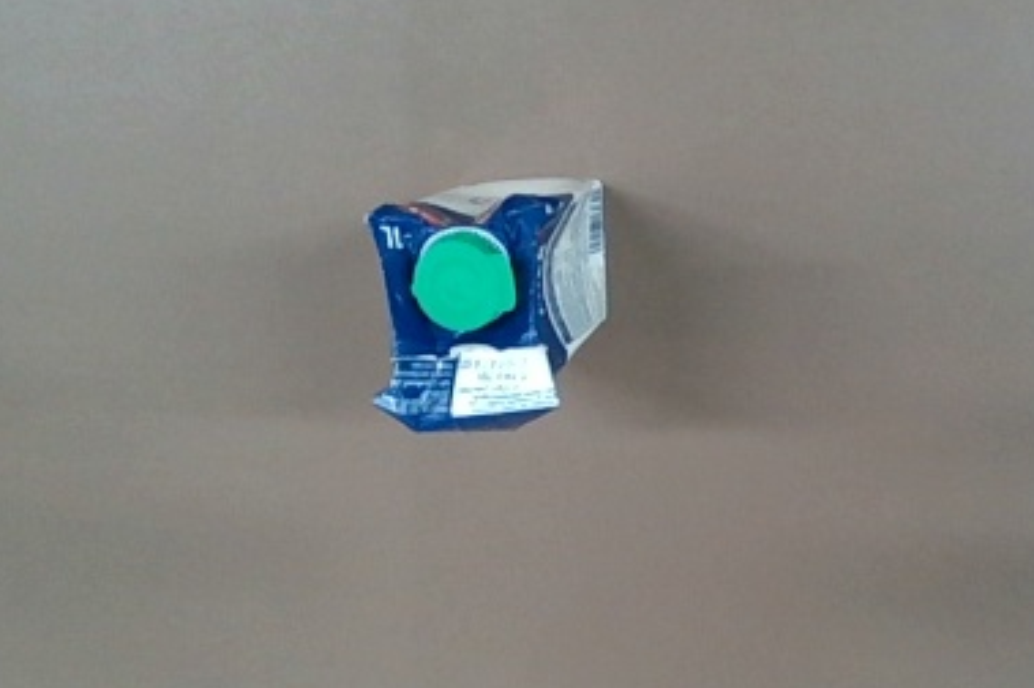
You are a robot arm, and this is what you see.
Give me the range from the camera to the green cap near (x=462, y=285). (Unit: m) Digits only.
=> 0.343
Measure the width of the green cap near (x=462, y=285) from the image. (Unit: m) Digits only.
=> 0.034
